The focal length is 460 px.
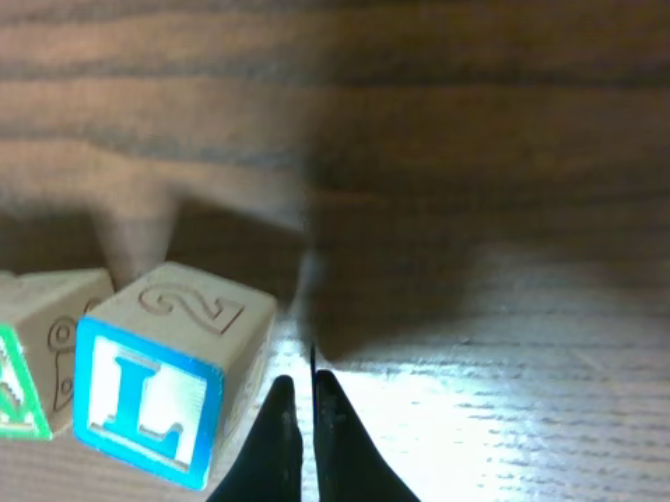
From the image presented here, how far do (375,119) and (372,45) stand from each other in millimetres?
13

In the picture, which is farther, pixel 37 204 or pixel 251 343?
pixel 37 204

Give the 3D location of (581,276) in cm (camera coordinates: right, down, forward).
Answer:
(4.6, 0.5, 9.0)

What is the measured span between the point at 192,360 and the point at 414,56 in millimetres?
67

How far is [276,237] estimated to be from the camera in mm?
99

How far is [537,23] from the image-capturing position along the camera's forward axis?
3.10 inches

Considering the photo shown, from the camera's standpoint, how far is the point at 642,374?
3.68 inches

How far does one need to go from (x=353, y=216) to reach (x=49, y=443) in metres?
0.123

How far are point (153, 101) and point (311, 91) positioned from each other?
0.035 metres

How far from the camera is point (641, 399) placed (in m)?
0.095

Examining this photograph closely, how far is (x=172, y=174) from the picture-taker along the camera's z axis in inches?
3.90

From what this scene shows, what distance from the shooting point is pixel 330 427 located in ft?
0.238

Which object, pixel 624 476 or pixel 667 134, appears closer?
pixel 667 134

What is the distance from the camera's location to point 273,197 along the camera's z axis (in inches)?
3.80

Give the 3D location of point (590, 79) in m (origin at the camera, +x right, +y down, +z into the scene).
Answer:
(0.043, -0.029, 0.080)

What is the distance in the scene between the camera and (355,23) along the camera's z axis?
83 mm

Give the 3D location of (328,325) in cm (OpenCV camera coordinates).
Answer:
(-0.2, 1.7, 10.3)

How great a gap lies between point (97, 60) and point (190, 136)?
27mm

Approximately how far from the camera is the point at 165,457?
83 millimetres

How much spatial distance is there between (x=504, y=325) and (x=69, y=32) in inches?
4.40

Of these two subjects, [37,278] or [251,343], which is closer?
[251,343]
